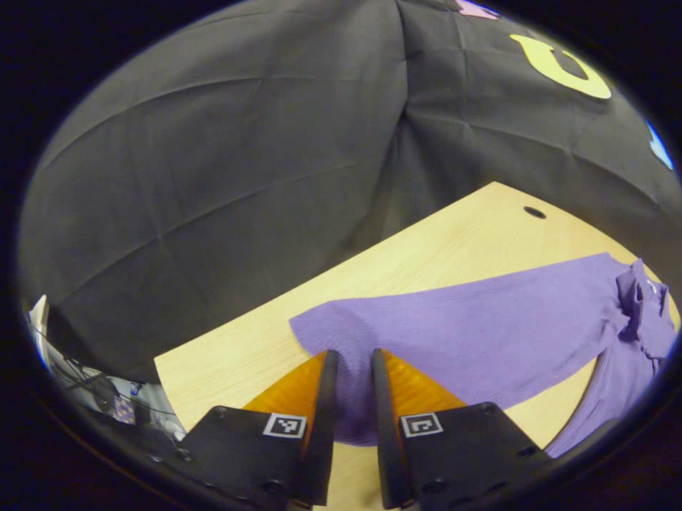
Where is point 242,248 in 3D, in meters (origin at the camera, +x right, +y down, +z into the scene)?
(-0.332, -0.027, 0.717)

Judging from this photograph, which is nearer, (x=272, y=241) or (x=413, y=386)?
(x=413, y=386)

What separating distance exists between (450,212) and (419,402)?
1.233 feet

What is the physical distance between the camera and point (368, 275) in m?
0.249

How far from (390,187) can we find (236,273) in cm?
78.5

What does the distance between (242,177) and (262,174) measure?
64 mm

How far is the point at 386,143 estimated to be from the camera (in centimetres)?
85.9

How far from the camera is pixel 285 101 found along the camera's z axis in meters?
0.534

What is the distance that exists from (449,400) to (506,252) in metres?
0.281

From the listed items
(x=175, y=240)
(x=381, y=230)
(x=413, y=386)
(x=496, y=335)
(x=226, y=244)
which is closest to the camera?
(x=413, y=386)

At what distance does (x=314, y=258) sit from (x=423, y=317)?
78.1cm

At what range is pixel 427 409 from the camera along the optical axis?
2.67 inches

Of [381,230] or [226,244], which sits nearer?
[226,244]

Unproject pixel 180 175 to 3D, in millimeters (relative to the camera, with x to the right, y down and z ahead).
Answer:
(-447, -252, 478)

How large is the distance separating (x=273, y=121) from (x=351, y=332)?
0.690 metres

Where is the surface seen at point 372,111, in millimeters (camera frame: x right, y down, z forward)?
(114, -649, 727)

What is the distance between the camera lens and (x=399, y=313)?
18.4 cm

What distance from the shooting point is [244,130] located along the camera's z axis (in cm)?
52.1

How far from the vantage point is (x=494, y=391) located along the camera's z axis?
10.6 centimetres

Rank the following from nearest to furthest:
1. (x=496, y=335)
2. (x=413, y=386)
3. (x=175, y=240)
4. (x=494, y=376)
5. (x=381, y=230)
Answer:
(x=413, y=386) < (x=494, y=376) < (x=496, y=335) < (x=175, y=240) < (x=381, y=230)

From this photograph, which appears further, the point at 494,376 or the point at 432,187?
the point at 432,187

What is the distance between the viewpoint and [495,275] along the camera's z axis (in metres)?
0.226

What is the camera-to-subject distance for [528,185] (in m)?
0.510
